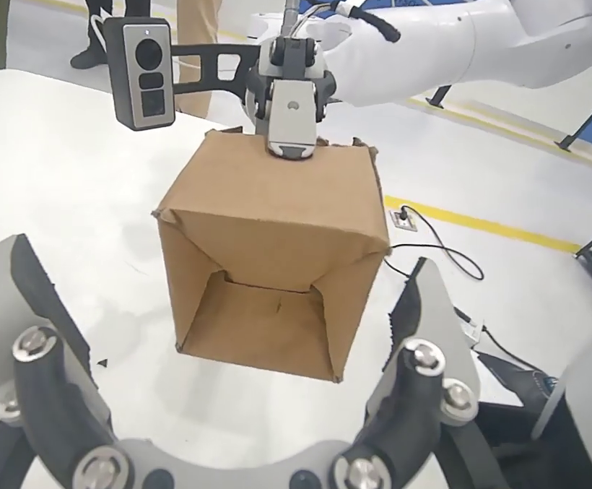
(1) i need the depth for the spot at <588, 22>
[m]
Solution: 0.338
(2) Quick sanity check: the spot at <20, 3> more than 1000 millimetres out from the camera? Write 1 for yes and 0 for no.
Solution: 1
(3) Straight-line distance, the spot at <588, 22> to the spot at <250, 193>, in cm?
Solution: 40.4
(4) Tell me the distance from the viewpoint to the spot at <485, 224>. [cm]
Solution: 205.1
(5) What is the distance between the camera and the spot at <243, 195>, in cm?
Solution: 12.3
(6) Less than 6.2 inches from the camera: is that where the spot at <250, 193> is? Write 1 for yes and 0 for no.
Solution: 1
